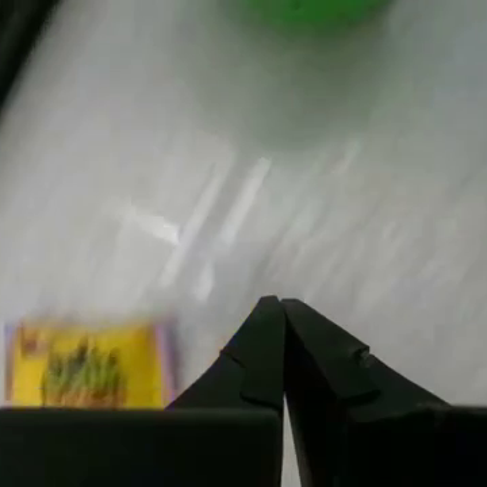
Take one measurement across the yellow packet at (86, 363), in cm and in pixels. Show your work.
True size ~ 7.7 cm
Opposite edges: (8, 363), (169, 365)
Size in the image = sqrt((169 - 8)**2 + (365 - 363)**2) = 161 px
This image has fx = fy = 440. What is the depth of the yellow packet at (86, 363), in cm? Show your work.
Depth = focal length * true size / size in the image = 440 * 7.7 / 161 = 21.0 cm
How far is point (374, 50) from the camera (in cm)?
21.6
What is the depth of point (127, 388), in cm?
19.6
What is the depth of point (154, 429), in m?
0.034
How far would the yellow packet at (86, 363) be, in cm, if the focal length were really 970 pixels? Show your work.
Depth = focal length * true size / size in the image = 970 * 7.7 / 161 = 46.4 cm
